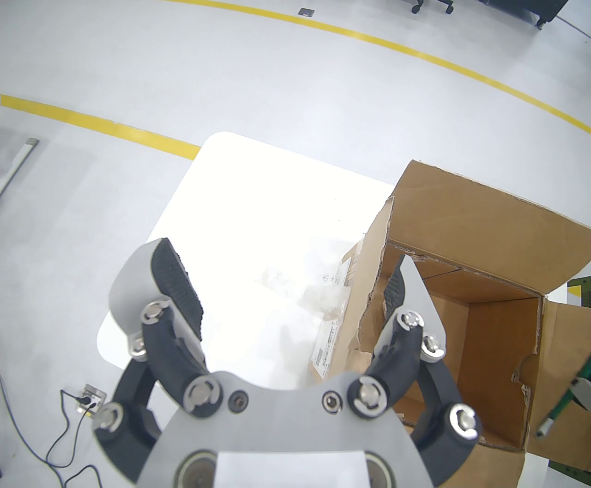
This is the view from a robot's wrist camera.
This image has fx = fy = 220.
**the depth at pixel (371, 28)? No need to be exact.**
165 cm

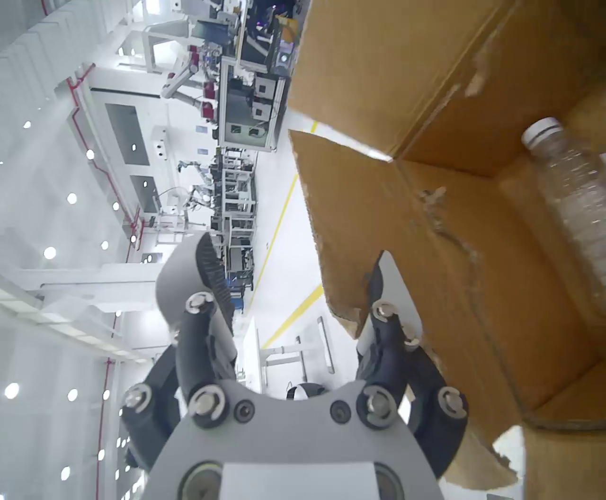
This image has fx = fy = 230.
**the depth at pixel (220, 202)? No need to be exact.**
535 cm

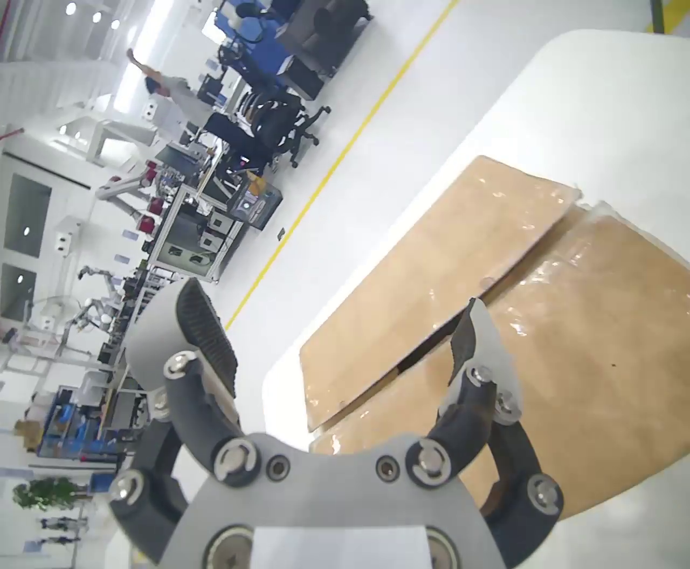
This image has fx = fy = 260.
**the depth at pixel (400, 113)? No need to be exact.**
168 cm

